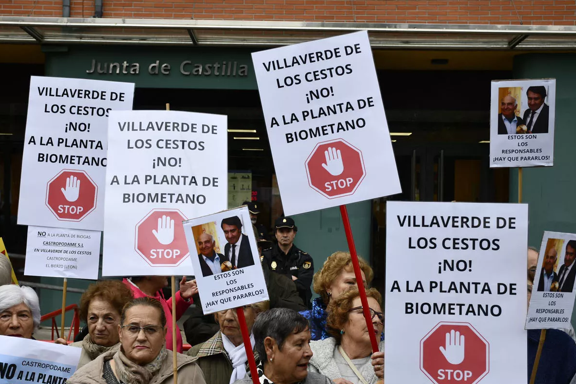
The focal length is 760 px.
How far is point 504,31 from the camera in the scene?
10220 millimetres

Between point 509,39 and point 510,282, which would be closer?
point 510,282

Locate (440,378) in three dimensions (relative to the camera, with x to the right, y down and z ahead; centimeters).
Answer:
(70, 85, 348)

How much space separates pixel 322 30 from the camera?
1075 cm

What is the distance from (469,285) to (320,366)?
4.40ft

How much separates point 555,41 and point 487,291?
8.35m

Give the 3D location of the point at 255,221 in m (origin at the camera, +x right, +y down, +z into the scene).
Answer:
(-0.41, 0.37, 9.58)

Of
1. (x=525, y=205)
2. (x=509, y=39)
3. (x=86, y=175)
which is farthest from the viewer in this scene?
(x=509, y=39)

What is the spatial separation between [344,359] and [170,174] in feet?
4.99

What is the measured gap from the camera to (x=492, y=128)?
511cm

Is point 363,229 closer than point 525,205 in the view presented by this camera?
No

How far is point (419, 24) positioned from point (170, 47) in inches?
145

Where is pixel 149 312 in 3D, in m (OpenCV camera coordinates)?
(-0.76, 0.66, 4.10)

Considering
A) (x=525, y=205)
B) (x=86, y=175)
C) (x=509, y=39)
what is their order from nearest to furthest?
(x=525, y=205), (x=86, y=175), (x=509, y=39)

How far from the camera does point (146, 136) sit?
13.9 ft

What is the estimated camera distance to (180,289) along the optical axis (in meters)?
5.65

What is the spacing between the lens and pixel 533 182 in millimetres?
11168

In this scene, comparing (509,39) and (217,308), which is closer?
(217,308)

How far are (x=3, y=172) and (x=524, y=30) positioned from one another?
326 inches

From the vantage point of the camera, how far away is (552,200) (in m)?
11.1

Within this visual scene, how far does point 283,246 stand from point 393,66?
4.86m

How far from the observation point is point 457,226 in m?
3.49

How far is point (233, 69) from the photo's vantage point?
11.4m
